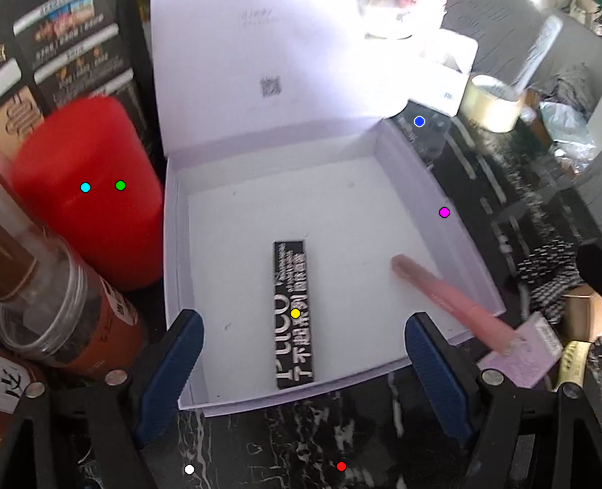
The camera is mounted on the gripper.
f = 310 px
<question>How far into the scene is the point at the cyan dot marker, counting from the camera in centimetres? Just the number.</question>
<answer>15.4</answer>
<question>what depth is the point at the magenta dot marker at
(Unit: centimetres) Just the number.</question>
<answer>23.2</answer>
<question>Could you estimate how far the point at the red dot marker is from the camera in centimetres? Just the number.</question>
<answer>17.9</answer>
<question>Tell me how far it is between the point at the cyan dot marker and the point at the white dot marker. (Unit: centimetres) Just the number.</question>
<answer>21.0</answer>
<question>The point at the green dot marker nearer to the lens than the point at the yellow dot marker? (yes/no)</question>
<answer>Yes</answer>
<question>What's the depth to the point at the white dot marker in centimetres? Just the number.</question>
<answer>17.5</answer>
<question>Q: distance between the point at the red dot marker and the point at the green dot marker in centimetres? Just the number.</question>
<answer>24.7</answer>
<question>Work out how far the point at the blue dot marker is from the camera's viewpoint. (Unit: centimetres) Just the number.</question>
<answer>37.9</answer>
